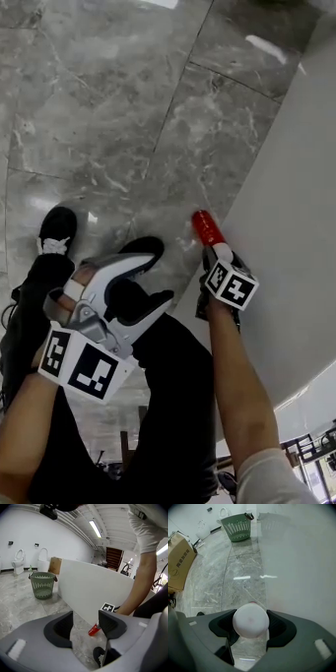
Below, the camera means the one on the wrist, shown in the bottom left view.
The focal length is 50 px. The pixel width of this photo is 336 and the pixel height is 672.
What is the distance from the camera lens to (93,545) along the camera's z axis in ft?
10.232

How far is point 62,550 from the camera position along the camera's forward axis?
2046 mm

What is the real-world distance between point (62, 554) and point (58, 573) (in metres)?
1.246

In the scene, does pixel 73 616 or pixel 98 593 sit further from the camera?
pixel 73 616

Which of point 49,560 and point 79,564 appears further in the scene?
point 49,560

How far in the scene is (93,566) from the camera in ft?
1.175

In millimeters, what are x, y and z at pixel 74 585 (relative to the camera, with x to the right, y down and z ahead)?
(-98, -23, 513)

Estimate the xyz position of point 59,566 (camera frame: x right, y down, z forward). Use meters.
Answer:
(-0.970, -0.851, 1.716)

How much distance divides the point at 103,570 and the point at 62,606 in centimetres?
61.1

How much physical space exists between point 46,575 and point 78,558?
3185mm

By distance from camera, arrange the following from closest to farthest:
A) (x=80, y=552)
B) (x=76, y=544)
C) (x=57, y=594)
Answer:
1. (x=57, y=594)
2. (x=76, y=544)
3. (x=80, y=552)

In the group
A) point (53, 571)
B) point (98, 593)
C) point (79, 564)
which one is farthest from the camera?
point (53, 571)

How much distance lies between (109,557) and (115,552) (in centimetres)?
68.6

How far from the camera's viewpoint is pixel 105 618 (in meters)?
0.070

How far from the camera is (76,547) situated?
262.5cm

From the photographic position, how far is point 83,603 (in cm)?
47.7

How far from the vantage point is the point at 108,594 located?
1.075 feet

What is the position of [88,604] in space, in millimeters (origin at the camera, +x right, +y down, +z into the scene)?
(38, 159, 448)

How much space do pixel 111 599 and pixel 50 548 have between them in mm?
2804

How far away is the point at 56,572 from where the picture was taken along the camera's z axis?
180.5 centimetres

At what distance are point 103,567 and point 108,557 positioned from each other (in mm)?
4789

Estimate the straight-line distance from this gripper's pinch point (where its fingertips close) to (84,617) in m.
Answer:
0.474

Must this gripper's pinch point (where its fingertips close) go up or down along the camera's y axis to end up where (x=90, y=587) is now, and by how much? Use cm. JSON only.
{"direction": "up", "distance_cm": 5.3}

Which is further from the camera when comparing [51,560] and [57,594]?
[51,560]

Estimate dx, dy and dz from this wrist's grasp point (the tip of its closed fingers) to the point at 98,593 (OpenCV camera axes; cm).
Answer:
(10.3, -0.9, 25.9)

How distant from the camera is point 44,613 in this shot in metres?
0.412

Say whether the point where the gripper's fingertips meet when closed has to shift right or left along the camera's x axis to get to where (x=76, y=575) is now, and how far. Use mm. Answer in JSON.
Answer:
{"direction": "left", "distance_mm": 90}
